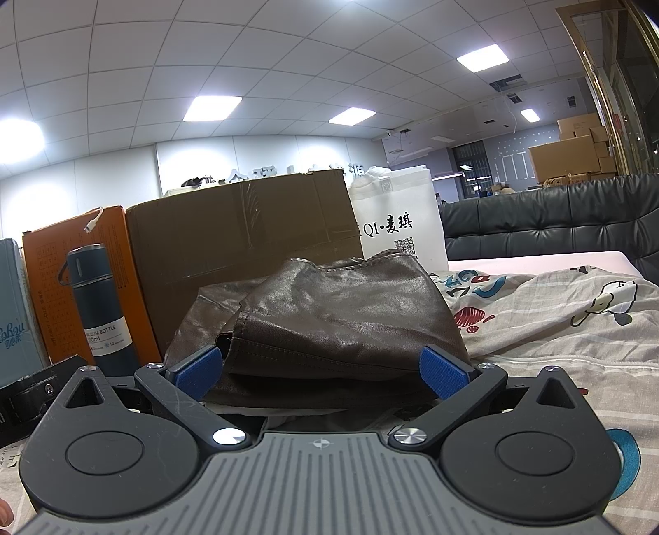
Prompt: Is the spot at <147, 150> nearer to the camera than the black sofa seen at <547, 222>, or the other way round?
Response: the black sofa seen at <547, 222>

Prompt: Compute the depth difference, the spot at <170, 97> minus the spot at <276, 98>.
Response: roughly -0.62 m

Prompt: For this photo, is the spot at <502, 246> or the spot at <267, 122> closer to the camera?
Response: the spot at <502, 246>

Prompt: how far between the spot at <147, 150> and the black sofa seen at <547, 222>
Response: roughly 4.21 m

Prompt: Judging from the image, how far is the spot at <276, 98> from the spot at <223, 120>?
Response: roughly 0.76 m

